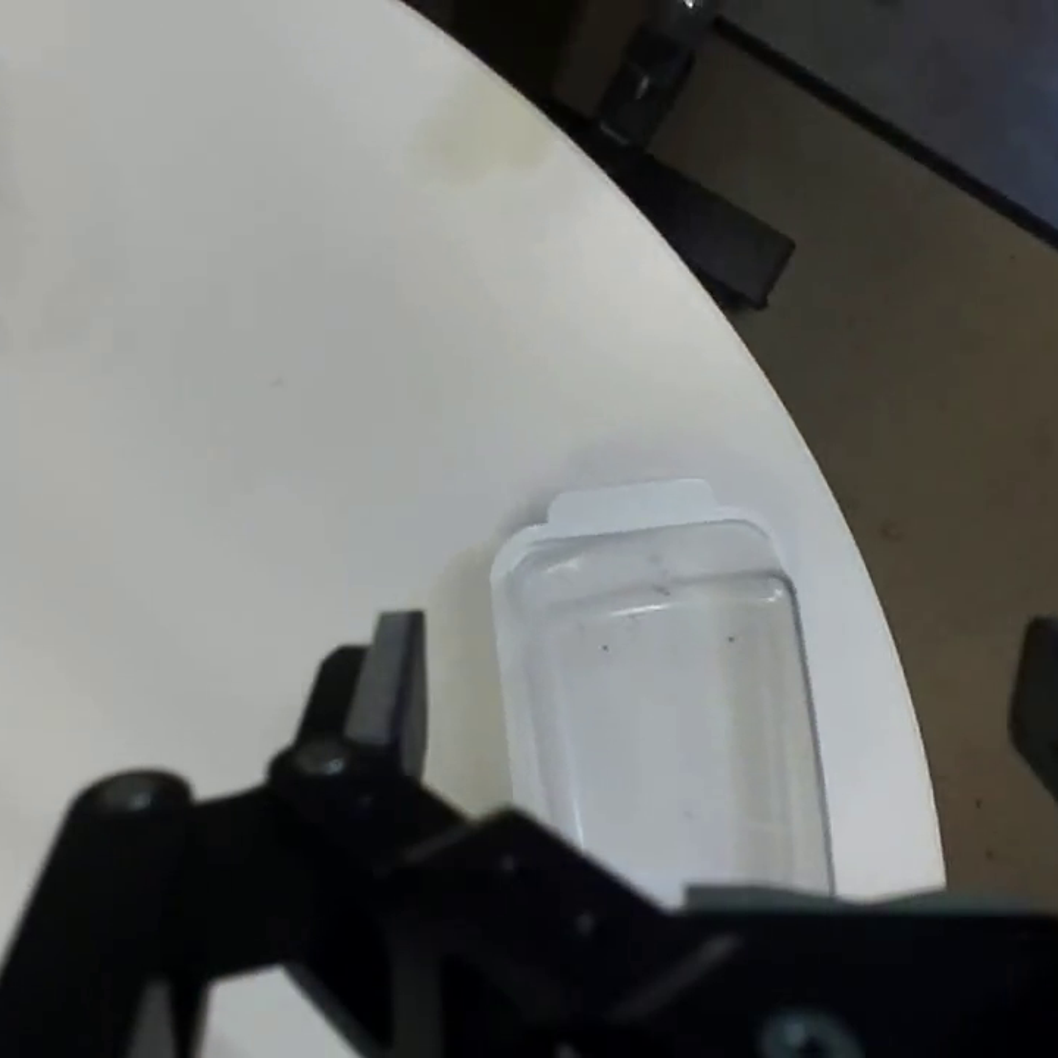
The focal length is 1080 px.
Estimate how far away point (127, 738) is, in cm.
39.5
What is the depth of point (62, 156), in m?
0.366
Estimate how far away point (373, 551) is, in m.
0.387
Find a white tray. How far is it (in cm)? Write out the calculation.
Position in the image: (669, 707)
Edge pixels: (505, 715), (807, 679)
Apparent span = √((807 - 505)² + (715 - 679)²) = 304 px
True span ≈ 11.0 cm
Distance = focal length × true span / apparent span = 1080 × 11.0 / 304 = 39.1 cm
